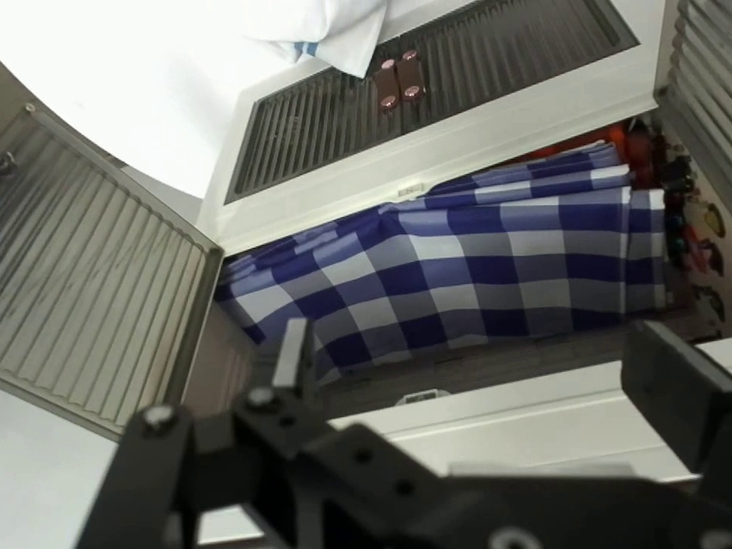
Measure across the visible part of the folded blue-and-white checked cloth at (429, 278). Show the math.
Actual size ≈ 38.3 cm
Endpoints: (240, 325), (664, 221)
Size in the image = √((664 − 240)² + (325 − 221)²) = 437 px
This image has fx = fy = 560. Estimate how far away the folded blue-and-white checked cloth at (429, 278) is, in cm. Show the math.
Depth = focal length × actual size / size in the image = 560 × 38.3 / 437 = 49.1 cm
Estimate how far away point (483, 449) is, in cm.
27.1
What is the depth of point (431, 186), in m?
0.449
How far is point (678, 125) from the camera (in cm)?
36.6
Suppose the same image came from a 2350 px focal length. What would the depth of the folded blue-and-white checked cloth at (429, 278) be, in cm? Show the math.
Depth = focal length × actual size / size in the image = 2350 × 38.3 / 437 = 206.0 cm
